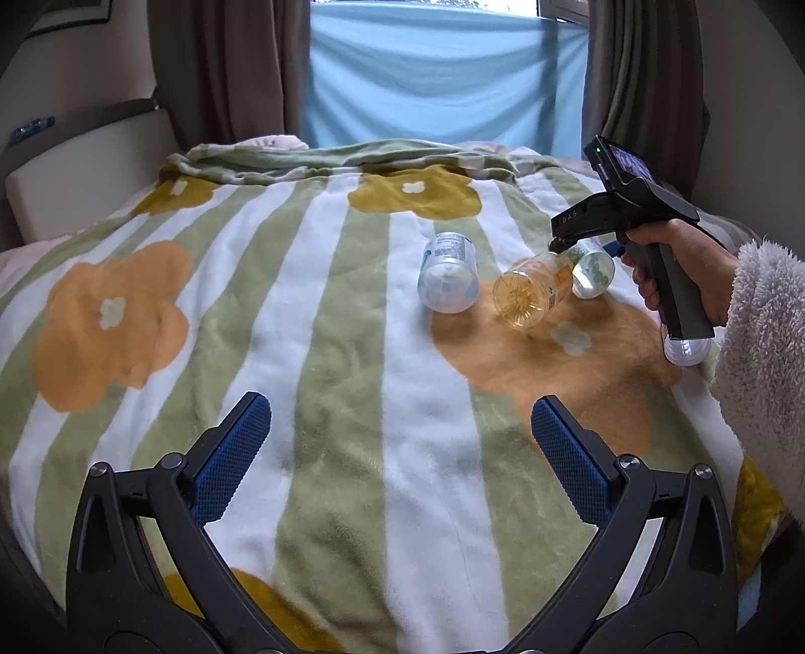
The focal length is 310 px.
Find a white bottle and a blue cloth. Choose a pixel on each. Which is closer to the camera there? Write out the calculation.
White bottle: at (448, 271), depth ≈ 29.0 cm
Blue cloth: at (392, 69), depth ≈ 85.6 cm
Compare the depths: 29.0 < 85.6
Answer: white bottle
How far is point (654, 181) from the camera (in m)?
0.213
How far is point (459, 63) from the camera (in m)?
0.839
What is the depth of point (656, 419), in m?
0.190
